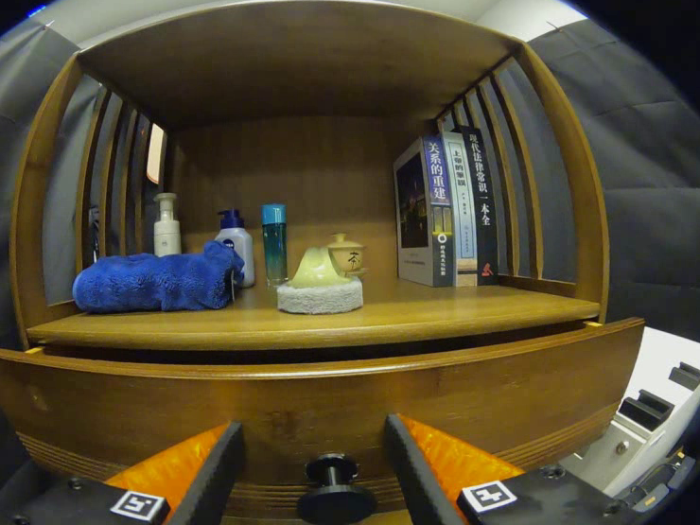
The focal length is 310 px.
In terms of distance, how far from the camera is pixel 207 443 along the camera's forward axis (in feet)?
0.340

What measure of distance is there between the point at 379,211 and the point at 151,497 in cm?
58.6

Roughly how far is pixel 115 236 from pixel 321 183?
1.234 feet

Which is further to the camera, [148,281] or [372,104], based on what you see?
[372,104]

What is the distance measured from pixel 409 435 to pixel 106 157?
48.8cm

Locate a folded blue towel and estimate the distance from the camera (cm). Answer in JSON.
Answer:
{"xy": [158, 281], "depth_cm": 25.3}

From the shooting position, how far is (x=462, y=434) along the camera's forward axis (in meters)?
0.149

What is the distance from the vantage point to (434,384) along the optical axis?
0.476 ft

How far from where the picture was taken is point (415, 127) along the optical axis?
59.2 cm

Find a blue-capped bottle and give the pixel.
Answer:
(236, 244)

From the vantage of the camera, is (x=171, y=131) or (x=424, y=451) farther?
(x=171, y=131)

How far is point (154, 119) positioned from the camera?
445mm

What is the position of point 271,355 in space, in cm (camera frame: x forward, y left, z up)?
(20.0, 5.4, -7.3)

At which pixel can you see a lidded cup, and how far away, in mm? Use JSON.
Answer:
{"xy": [347, 253], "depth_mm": 495}

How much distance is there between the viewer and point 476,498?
2.25 inches

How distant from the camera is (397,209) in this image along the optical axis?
0.581 metres

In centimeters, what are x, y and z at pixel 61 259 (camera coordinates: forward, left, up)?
(72.7, 98.3, 6.0)

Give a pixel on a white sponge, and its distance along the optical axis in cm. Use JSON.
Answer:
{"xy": [320, 291], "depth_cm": 25.9}

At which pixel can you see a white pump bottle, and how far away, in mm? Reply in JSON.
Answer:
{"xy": [166, 226], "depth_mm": 450}

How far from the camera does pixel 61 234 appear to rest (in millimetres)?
736

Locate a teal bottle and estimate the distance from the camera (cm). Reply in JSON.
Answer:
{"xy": [275, 241], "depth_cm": 49.1}

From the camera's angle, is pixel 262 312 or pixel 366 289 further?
pixel 366 289

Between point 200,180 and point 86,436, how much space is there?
0.545 m
